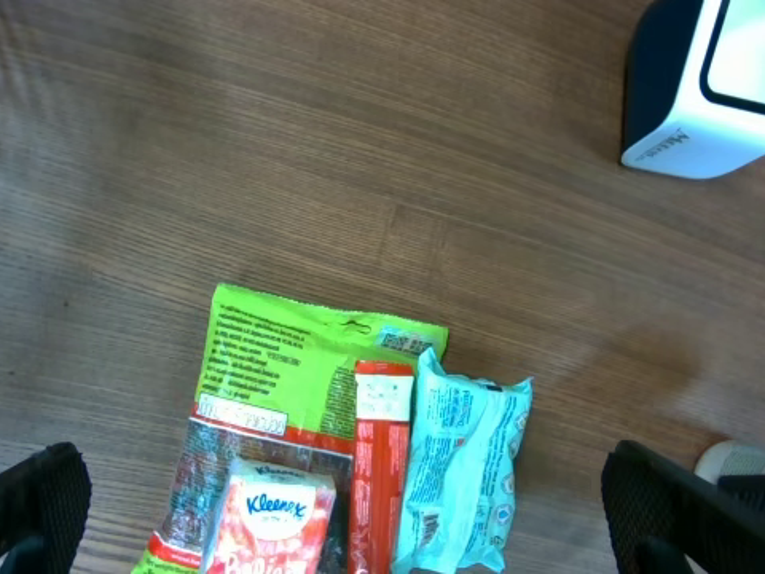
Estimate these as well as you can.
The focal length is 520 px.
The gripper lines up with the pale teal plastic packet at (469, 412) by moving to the right.
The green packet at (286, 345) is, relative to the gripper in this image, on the left.
